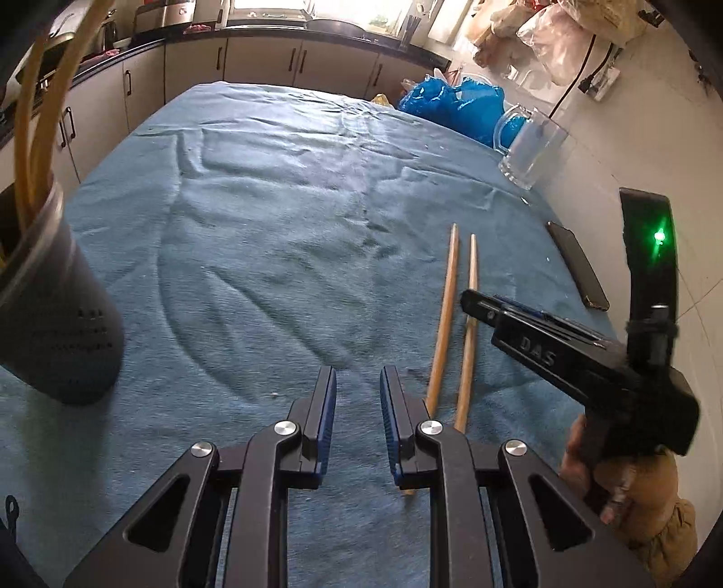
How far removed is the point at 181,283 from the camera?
0.151 m

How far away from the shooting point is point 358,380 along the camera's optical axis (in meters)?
0.155

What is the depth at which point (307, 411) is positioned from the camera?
0.083 metres

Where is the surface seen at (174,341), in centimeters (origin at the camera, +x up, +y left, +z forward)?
(-2.2, 10.5, 13.2)

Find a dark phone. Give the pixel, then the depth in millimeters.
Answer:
(579, 266), 326 millimeters

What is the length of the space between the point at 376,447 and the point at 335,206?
18.7cm

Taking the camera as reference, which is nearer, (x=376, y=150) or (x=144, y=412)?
(x=144, y=412)

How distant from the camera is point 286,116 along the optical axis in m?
0.308

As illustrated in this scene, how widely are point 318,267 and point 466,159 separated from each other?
363 mm

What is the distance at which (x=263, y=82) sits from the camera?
991 millimetres

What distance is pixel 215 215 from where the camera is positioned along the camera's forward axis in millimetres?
186

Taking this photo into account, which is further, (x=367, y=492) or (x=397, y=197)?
(x=397, y=197)

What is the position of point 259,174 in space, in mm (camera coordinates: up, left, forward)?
(118, 92, 225)

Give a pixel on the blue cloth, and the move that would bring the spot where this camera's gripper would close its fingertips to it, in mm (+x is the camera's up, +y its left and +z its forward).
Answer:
(270, 216), offset (101, 68, 70)

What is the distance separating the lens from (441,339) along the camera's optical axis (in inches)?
7.34

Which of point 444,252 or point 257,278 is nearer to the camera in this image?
point 257,278

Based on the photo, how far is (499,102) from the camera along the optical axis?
505 millimetres

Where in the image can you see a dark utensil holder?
(54,317)

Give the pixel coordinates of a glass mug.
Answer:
(531,149)

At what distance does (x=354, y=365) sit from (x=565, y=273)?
1.113ft

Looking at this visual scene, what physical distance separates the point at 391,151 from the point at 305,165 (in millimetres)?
130
